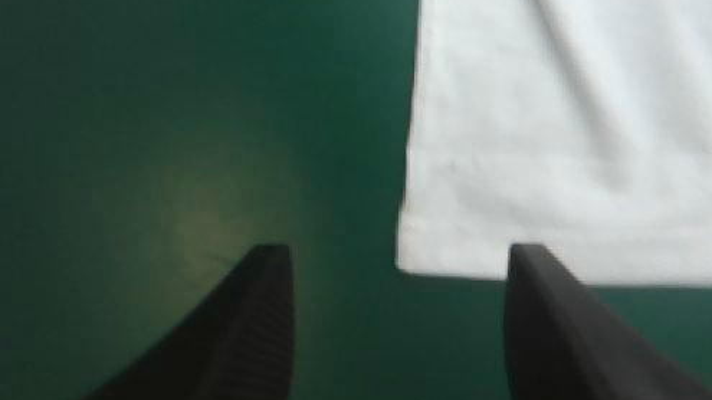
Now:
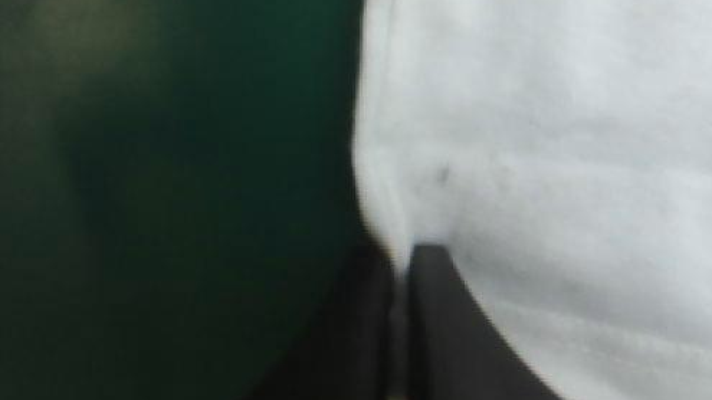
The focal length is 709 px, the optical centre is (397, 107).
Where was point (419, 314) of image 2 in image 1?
on the gripper
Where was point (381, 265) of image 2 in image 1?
on the gripper
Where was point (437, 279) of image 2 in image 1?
on the gripper
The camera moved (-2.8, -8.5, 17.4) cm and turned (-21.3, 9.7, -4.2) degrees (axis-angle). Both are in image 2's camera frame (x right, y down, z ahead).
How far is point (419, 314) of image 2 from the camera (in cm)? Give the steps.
Same point in image 1: it moves with the camera, so can't triangulate
Depth ≈ 9.3 cm
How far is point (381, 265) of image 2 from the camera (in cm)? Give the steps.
Same point in image 1: it moves with the camera, so can't triangulate
Depth ≈ 10.6 cm
